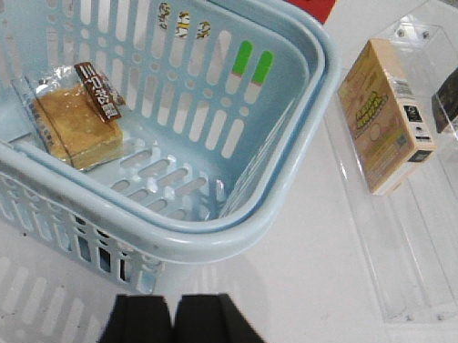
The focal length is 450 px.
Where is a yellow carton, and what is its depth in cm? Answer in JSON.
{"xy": [392, 140], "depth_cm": 45.5}
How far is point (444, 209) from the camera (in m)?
0.51
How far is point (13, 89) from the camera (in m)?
0.47
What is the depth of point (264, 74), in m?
0.38
